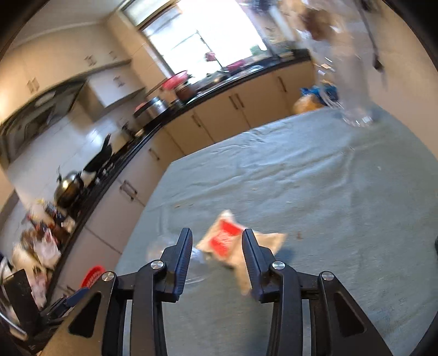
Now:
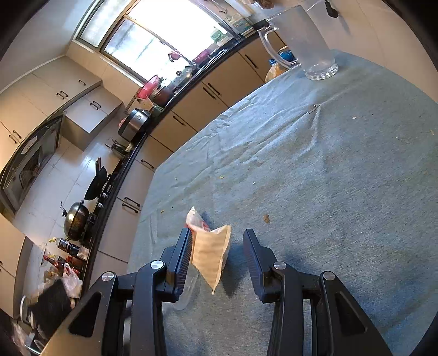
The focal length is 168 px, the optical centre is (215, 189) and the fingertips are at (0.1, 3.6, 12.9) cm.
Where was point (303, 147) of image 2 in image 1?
[335, 181]
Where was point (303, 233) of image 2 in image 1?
[329, 253]
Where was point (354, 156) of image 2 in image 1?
[375, 200]
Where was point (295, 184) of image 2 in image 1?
[326, 211]
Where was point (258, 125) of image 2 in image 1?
[293, 150]
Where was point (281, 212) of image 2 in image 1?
[312, 232]
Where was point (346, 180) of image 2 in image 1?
[367, 216]
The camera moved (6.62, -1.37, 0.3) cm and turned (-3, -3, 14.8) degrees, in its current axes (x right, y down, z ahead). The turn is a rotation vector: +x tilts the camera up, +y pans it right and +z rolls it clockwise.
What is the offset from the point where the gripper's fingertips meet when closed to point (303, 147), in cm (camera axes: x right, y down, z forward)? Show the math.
Same point in image 1: (335, 181)
Lens distortion: too large to triangulate
Estimated depth ~ 18.8 cm
Right of the camera ~ 11.1 cm
Down from the camera ~ -5.3 cm
Offset = (right, down, depth) - fingertips = (11.1, -5.3, 18.8) - (0.1, 3.6, 12.9) = (11.0, -8.9, 5.9) cm
Between the fingers? no
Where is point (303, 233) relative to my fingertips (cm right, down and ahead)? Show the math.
Same point in image 1: (329, 253)
Lens distortion: too large to triangulate
Estimated depth ~ 14.0 cm
Right of the camera ~ 8.3 cm
Down from the camera ~ 4.2 cm
Offset = (right, down, depth) - fingertips = (8.3, 4.2, 14.0) - (0.1, 3.6, 12.9) = (8.2, 0.6, 1.1) cm
Between the fingers? no
